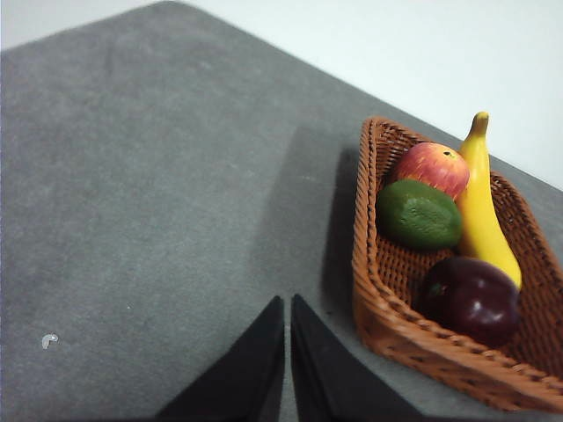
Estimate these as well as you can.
Work out how the tool tip must move in its own frame to touch the basket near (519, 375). A rough figure will do.
Answer:
Right by 0.13 m, then down by 0.09 m, then forward by 0.07 m
The banana: left or right of the hand?
Answer:
Right
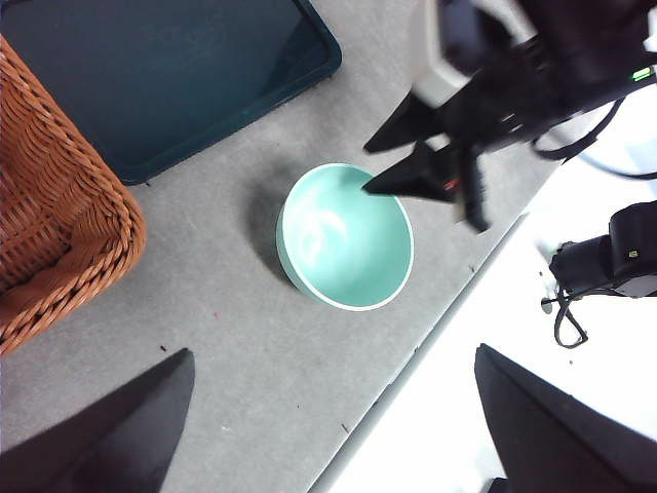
The basket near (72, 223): left or right of the hand?
Answer:
Left
